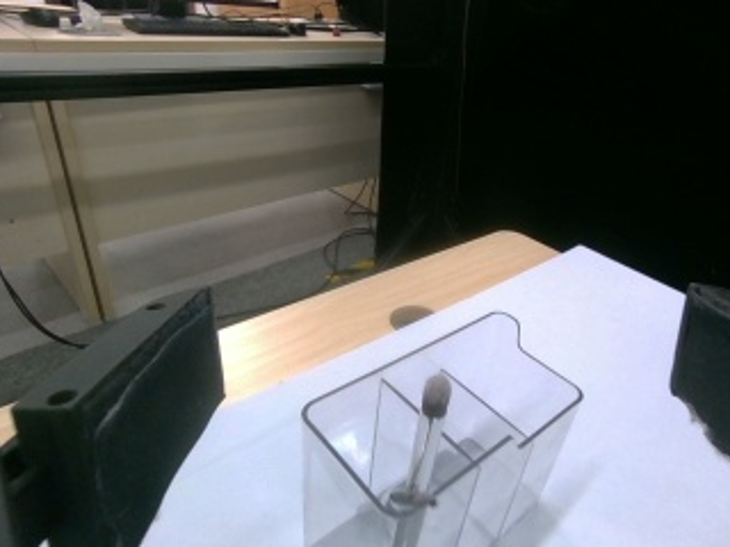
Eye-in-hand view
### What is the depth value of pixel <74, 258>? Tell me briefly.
Looks like 130 centimeters.

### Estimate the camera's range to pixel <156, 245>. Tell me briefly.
Around 171 centimeters.

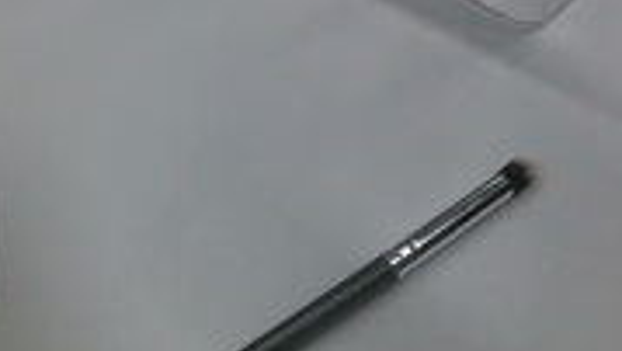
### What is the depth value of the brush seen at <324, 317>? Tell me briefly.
Looks like 19 centimeters.

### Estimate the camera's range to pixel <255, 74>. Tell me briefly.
Around 24 centimeters.

